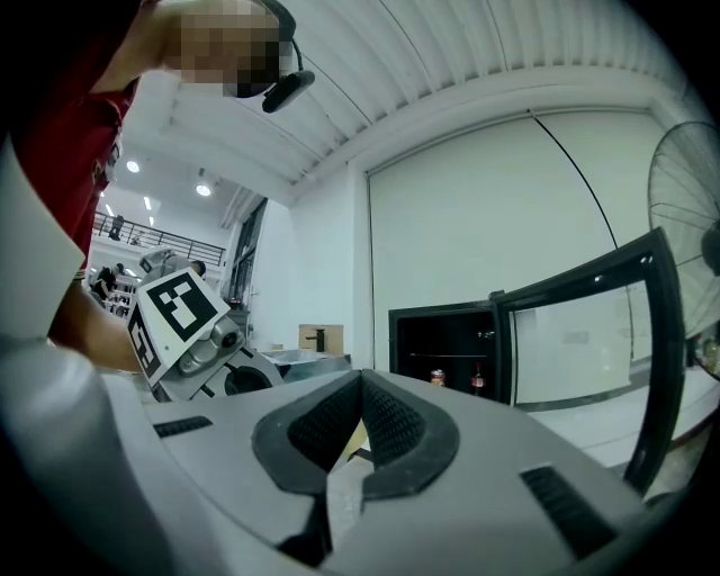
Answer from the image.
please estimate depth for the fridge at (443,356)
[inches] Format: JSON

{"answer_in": 24.0}

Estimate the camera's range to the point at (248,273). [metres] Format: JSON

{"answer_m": 3.494}

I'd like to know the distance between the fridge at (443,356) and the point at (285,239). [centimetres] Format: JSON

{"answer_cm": 229.0}

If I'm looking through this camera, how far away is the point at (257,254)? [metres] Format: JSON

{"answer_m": 2.784}

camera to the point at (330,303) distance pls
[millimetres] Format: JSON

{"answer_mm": 1419}

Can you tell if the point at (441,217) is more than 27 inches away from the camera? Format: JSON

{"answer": true}

